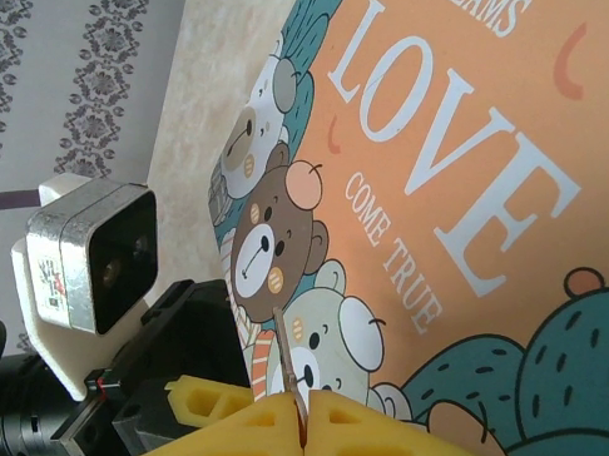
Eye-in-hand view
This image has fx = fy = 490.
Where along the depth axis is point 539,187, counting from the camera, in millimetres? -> 85
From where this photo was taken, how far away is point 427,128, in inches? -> 4.3
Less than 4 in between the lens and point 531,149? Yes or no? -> Yes
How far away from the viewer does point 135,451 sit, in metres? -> 0.154
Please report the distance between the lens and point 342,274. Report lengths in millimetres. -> 126
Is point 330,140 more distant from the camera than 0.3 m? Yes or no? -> No
